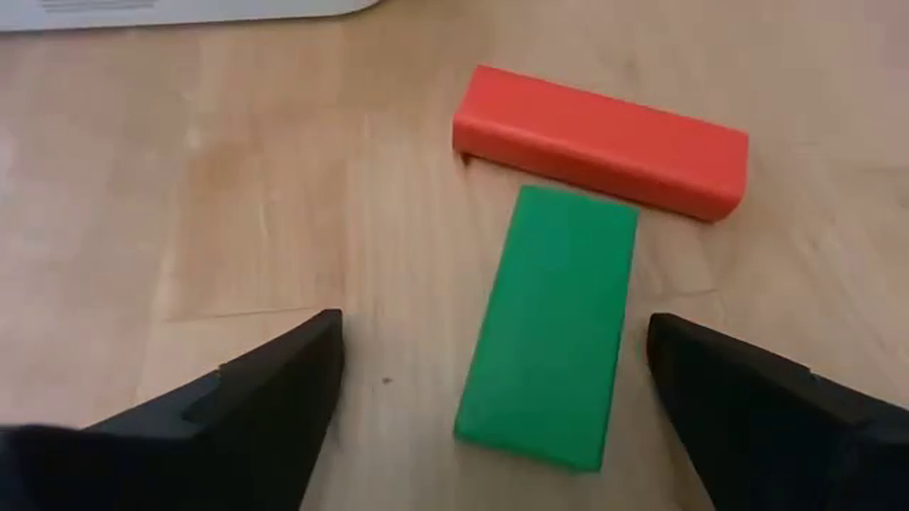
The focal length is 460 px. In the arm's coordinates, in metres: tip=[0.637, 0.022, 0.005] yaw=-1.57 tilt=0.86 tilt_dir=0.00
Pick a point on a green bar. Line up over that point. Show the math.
Green bar: at (553, 325)
Spot straight below the gripper: (500, 340)
Error right in the image ≈ 0.009 m
Error up in the image ≈ -0.003 m
Image right, in the arm's axes = (cos(yaw), sin(yaw)) = (cos(-1.57), sin(-1.57)) = (0.001, -1.000)
Image up, in the arm's axes = (-sin(yaw), cos(yaw)) = (1.000, 0.001)
Move = error right × image right + error up × image up = 0.009 × (0.001, -1.000) + (-0.003) × (1.000, 0.001) = (-0.003, -0.009) m
Goal = tip + move = (0.637, 0.022) + (-0.003, -0.009) = (0.634, 0.013) m
Length of the move = √((-0.003)² + (-0.009)²) = 0.009 m
Lined up already (within 0.02 m)? 0.009 < 0.02, so yes
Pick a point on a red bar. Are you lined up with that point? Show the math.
Red bar: at (604, 141)
Spot straight below the gripper: (500, 340)
Error right in the image ≈ 0.026 m
Error up in the image ≈ 0.043 m
Image right, in the arm's axes = (cos(yaw), sin(yaw)) = (cos(-1.57), sin(-1.57)) = (0.001, -1.000)
Image up, in the arm's axes = (-sin(yaw), cos(yaw)) = (1.000, 0.001)
Move = error right × image right + error up × image up = 0.026 × (0.001, -1.000) + 0.043 × (1.000, 0.001) = (0.043, -0.026) m
Goal = tip + move = (0.637, 0.022) + (0.043, -0.026) = (0.680, -0.004) m
Length of the move = √(0.043² + (-0.026)²) = 0.050 m
Lined up (within 0.02 m)? 0.050 ≥ 0.02, so no
